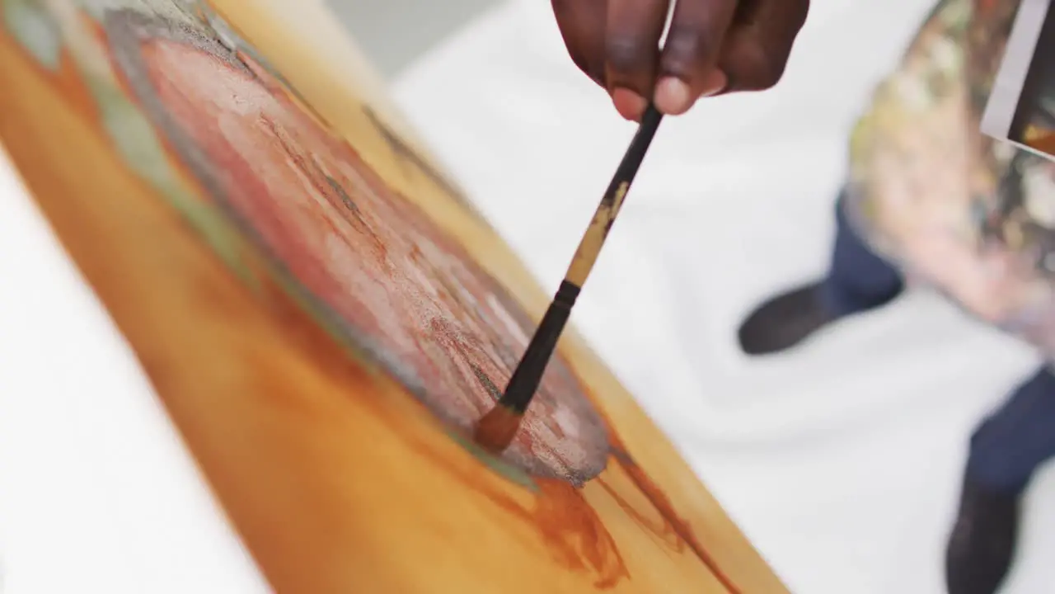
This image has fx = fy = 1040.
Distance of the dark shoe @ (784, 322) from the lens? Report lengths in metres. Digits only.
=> 1.81
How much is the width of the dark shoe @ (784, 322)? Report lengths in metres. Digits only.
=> 0.09
